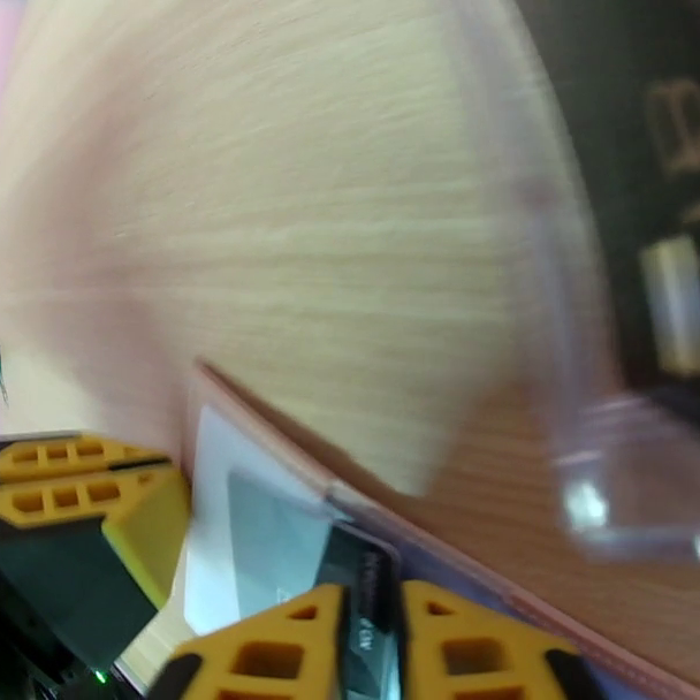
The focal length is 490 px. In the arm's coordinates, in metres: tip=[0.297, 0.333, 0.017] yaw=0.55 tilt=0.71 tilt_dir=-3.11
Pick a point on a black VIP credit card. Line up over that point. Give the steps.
Black VIP credit card: at (358, 562)
Where the gripper would land: (376, 602)
Error right in the picture ≈ -0.008 m
Error up in the picture ≈ 0.004 m
Picture right, in the arm's axes = (cos(yaw), sin(yaw)) = (cos(0.55), sin(0.55)) = (0.853, 0.523)
Picture up, in the arm's axes = (-sin(yaw), cos(yaw)) = (-0.523, 0.853)
Move = error right × picture right + error up × picture up = -0.008 × (0.853, 0.523) + 0.004 × (-0.523, 0.853) = (-0.009, -0.001) m
New position = tip + move = (0.297, 0.333) + (-0.009, -0.001) = (0.288, 0.332) m
Distance to move = √((-0.009)² + (-0.001)²) = 0.009 m
Lined up already (within 0.02 m)? 0.009 < 0.02, so yes
